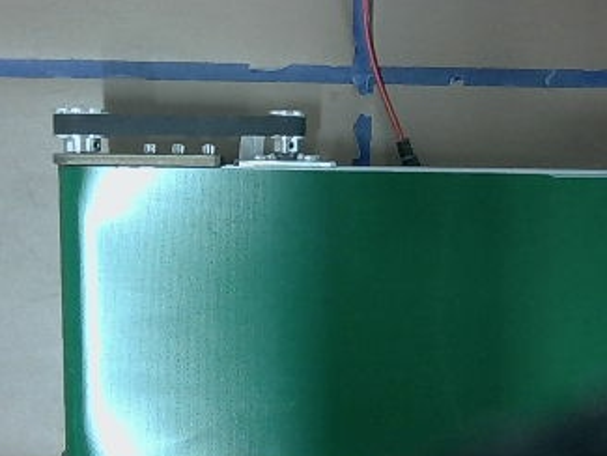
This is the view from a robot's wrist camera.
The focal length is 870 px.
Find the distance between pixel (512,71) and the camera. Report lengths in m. 0.482
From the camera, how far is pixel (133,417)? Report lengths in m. 0.430
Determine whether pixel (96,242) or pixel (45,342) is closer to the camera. pixel (96,242)
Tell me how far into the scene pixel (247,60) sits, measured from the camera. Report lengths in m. 0.480
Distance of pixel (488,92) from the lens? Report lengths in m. 0.483
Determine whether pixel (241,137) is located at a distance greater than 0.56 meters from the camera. no
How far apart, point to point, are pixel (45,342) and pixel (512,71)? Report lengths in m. 0.307
